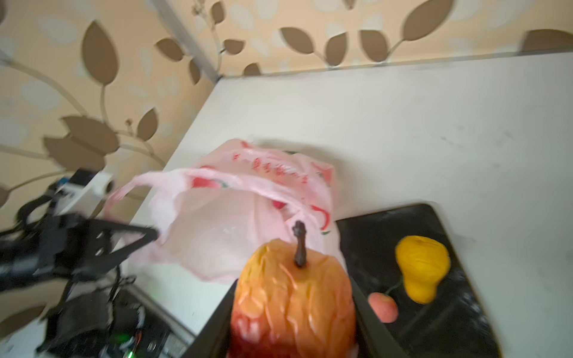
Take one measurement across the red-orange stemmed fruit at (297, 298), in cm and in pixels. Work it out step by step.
Physical span ~ 4.1 cm
Opposite edges: (234, 298), (352, 298)
Span in the image = 352 - 234 = 118 px
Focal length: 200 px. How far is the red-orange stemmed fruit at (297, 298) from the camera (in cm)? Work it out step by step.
Distance from the camera = focal length * physical span / span in the image = 200 * 4.1 / 118 = 6.9 cm
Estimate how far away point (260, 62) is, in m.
0.730
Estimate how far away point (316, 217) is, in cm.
27.4
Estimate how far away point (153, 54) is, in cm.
67.4
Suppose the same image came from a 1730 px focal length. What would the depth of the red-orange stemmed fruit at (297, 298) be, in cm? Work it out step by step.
Distance from the camera = focal length * physical span / span in the image = 1730 * 4.1 / 118 = 60.1 cm
